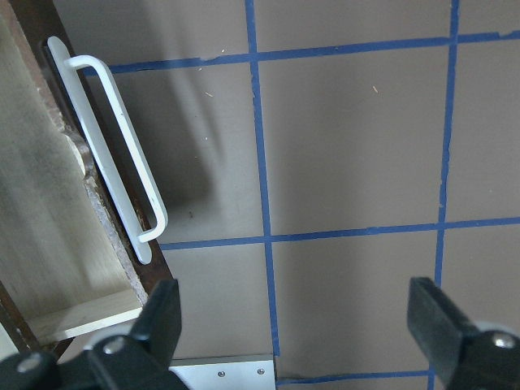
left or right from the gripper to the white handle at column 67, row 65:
left
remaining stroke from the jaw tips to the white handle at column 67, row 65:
0.167 m
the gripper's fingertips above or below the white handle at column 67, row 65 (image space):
below
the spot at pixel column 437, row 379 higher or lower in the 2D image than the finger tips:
lower
